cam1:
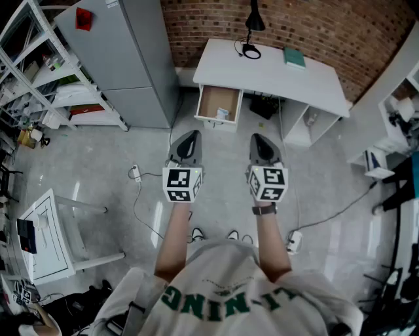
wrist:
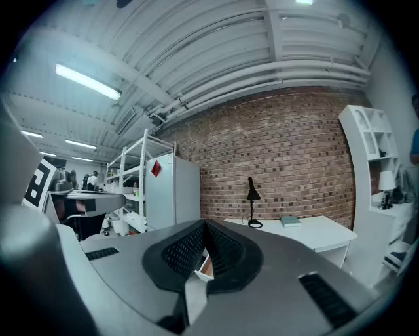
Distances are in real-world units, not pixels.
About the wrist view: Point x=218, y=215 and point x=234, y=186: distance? 0.45 metres
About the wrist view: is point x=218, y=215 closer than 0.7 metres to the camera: no
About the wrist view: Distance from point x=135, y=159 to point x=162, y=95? 1.52 metres
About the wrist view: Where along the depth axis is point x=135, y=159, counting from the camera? 2.00 metres
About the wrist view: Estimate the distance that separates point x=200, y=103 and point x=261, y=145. 1.14 metres
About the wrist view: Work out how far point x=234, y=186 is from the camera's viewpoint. 1.24 metres
